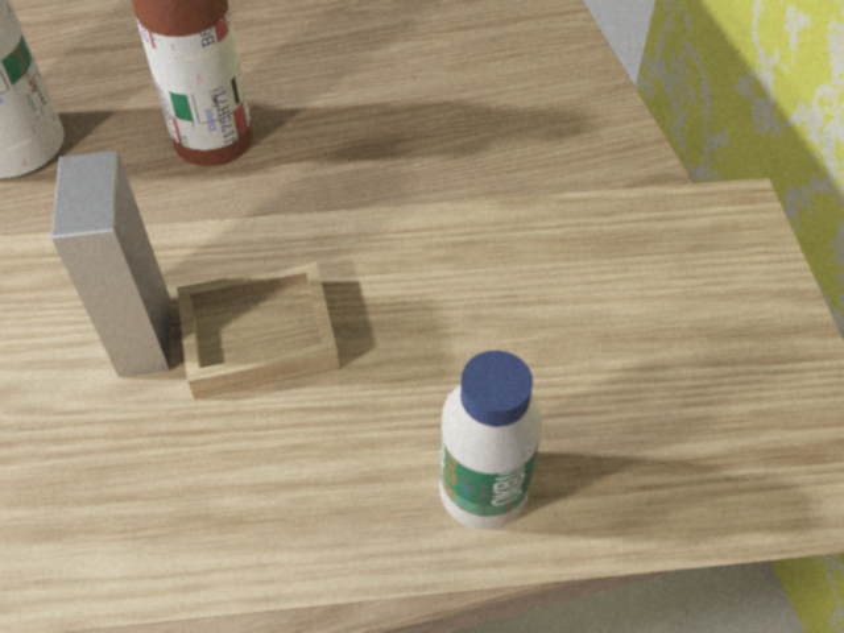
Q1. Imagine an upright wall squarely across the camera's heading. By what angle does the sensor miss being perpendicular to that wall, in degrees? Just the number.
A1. 37

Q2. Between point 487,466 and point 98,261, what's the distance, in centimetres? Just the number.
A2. 20.1

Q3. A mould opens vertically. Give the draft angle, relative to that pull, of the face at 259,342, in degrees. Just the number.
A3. 90

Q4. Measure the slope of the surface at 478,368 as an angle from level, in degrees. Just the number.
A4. 0

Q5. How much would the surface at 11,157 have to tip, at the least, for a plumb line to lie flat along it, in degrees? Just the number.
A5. 0

